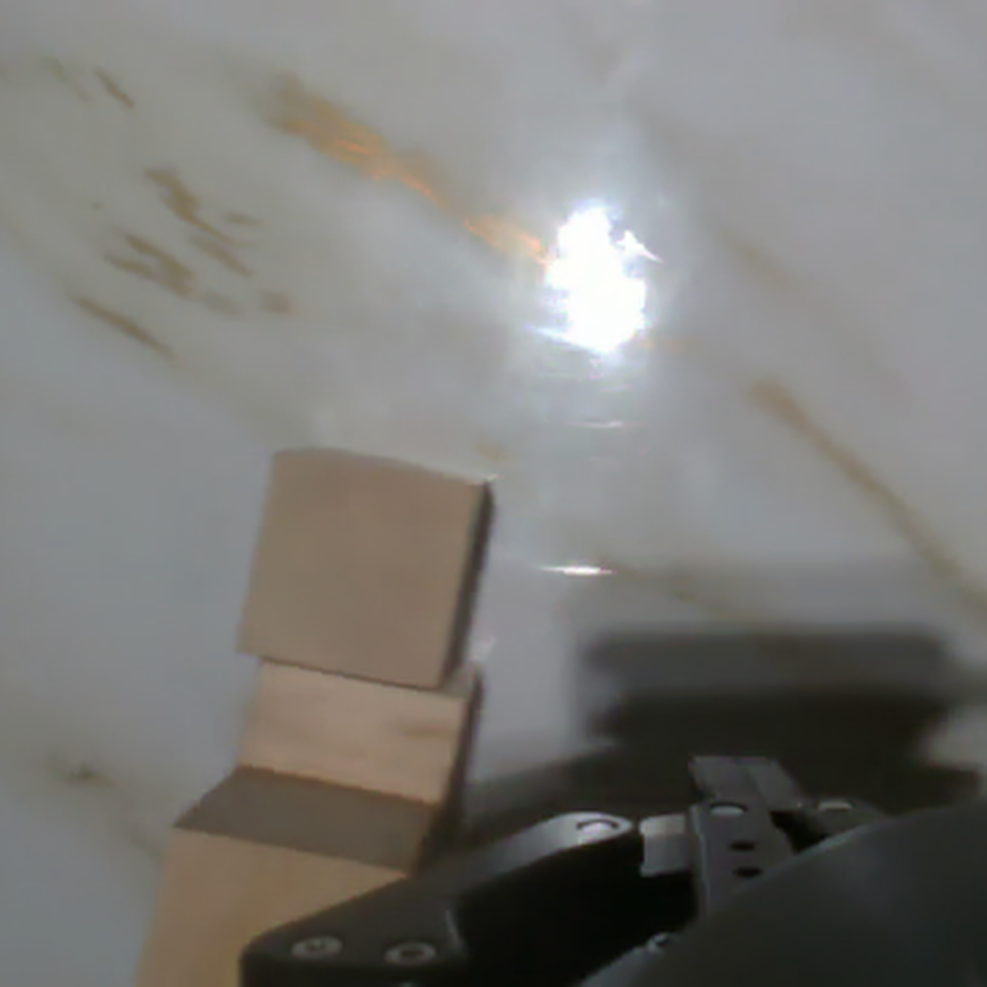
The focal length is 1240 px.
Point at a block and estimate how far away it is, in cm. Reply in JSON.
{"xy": [376, 522], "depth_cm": 28.6}
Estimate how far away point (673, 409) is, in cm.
33.1
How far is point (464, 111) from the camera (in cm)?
33.2
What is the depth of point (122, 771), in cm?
34.2
